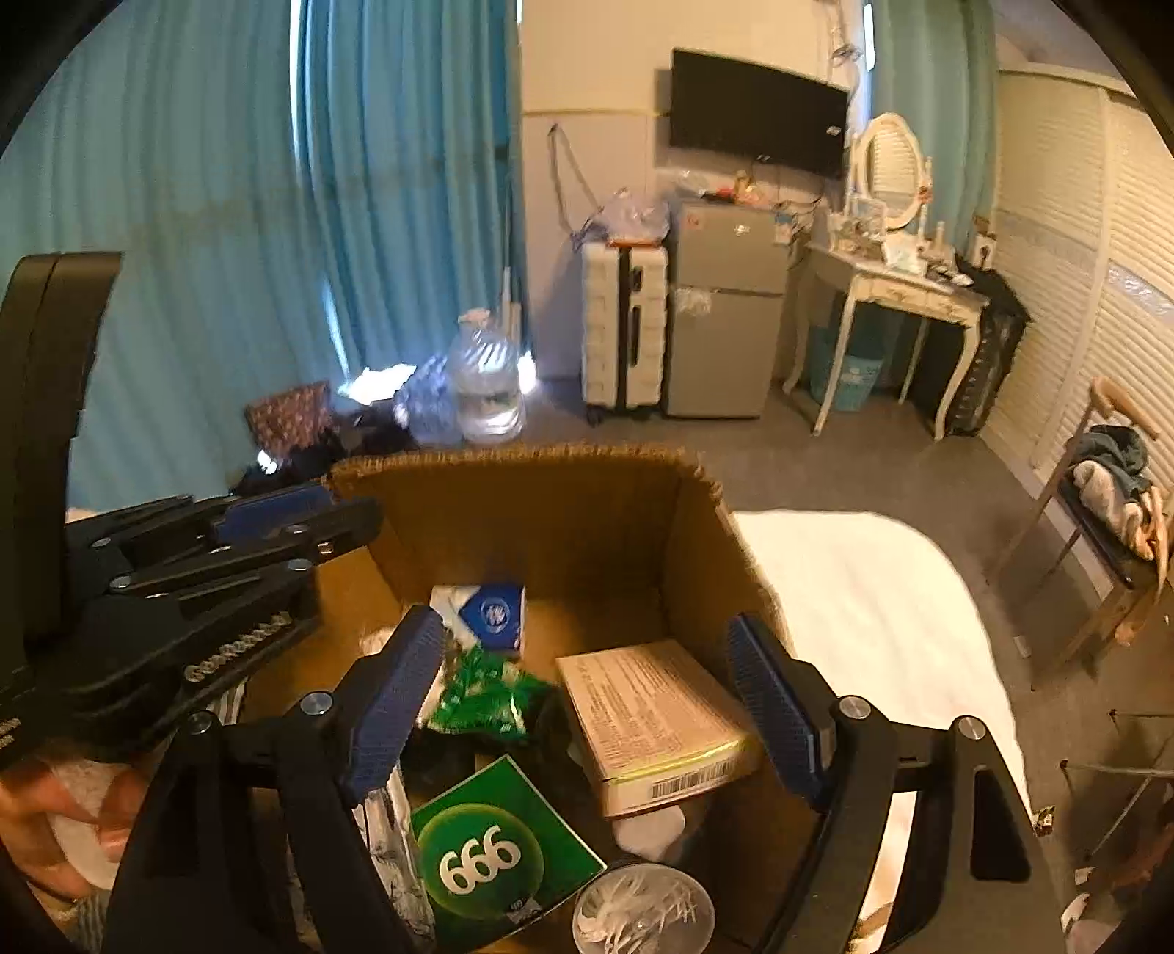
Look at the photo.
(1) Hey, how wide's the white suitcase near (625, 282)?
Solution: Approx. 10.8 inches
(2) whats closer to the camera the white suitcase near (625, 282) or the brown cardboard box near (621, 544)
Solution: The brown cardboard box
